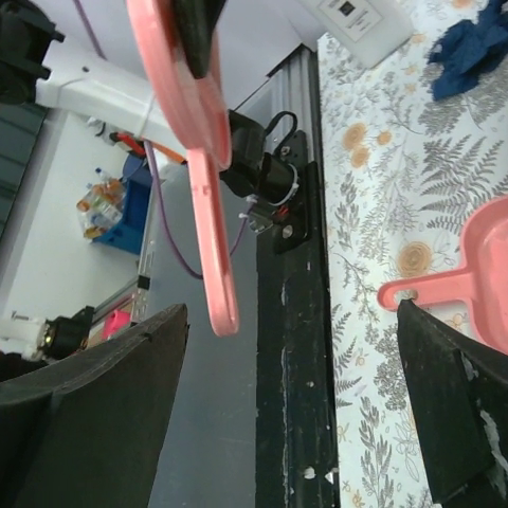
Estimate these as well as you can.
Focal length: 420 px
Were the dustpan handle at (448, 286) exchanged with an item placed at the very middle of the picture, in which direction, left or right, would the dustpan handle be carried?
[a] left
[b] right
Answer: a
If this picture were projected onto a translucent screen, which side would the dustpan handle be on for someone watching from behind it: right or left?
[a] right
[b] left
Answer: b
